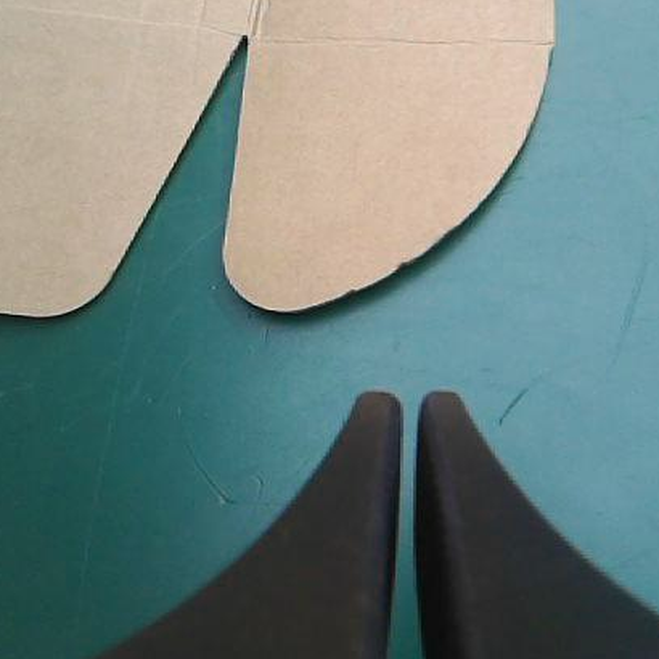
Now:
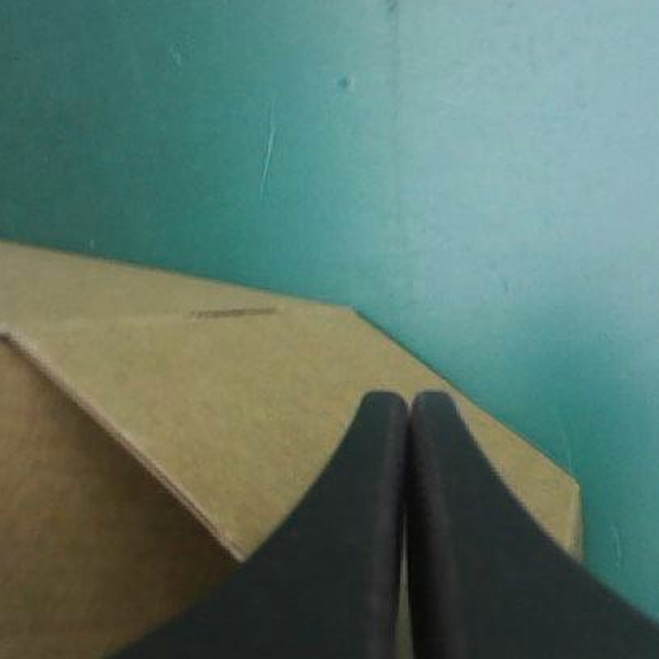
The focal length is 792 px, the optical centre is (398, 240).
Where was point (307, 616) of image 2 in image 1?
on the gripper
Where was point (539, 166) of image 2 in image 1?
out of view
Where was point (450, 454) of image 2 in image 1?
on the gripper
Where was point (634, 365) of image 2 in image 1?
out of view
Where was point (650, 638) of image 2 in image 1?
on the gripper
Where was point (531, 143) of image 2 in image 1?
out of view
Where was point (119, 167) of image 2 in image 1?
out of view
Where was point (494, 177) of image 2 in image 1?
out of view
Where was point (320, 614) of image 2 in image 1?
on the gripper
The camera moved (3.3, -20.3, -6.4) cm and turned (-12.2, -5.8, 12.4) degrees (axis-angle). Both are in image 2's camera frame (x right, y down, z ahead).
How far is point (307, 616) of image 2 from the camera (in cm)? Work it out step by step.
Same point in image 1: it moves with the camera, so can't triangulate
Depth by eye ~ 6.5 cm
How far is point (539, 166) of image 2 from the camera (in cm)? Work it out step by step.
Same point in image 1: out of view, so can't triangulate
Depth by eye ~ 29.8 cm
